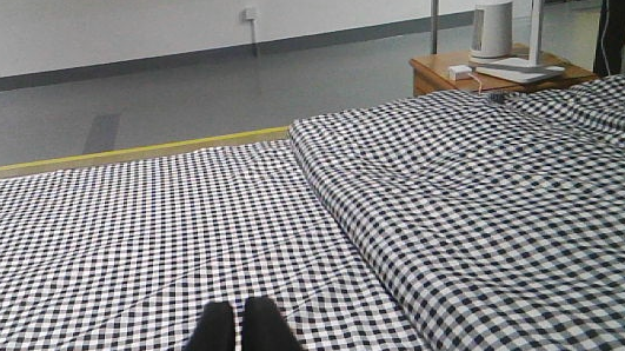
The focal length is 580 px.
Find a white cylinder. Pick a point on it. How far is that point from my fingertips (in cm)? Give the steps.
Where the fingertips would meet: at (241, 340), depth ≈ 12.0 cm
White cylinder: at (493, 15), depth ≈ 186.7 cm
Ahead = object depth - fingertip depth = 186.7 - 12.0 = 174.7 cm
Right of the fingertips ≈ 80.5 cm
Down from the fingertips ≈ -60.1 cm
Distance = √(ahead² + right² + down²) = √(174.7² + 80.5² + (-60.1)²) = 201.5 cm
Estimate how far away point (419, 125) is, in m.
1.274
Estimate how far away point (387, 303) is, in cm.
85.4
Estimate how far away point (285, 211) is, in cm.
115.5
